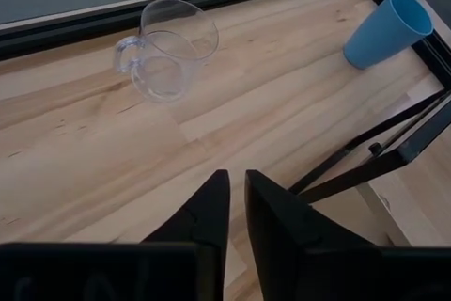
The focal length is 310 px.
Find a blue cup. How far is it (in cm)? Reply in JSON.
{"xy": [387, 27], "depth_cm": 42.0}
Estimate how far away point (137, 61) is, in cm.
30.4
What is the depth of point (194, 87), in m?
0.36
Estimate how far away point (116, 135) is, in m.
0.30
